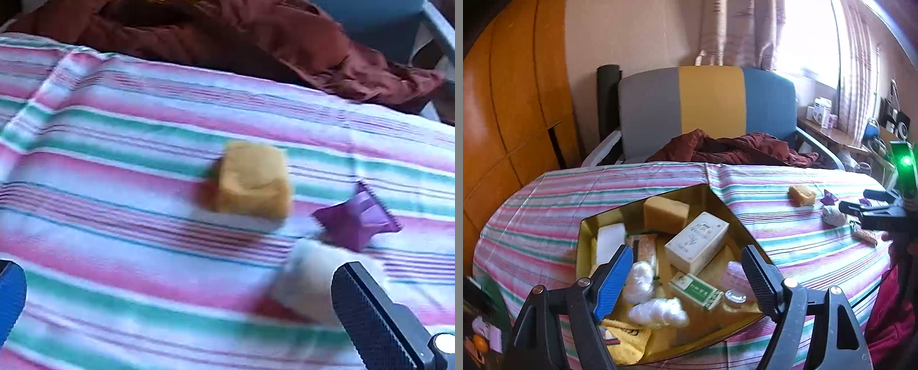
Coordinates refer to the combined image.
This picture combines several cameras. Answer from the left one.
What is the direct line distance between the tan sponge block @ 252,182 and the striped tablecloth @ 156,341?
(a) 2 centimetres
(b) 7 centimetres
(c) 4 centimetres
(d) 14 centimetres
(d) 14 centimetres
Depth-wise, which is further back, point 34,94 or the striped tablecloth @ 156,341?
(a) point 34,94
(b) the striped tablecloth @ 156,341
(a) point 34,94
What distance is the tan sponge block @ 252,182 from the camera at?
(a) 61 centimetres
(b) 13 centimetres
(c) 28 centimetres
(c) 28 centimetres
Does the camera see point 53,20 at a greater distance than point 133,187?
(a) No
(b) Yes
(b) Yes
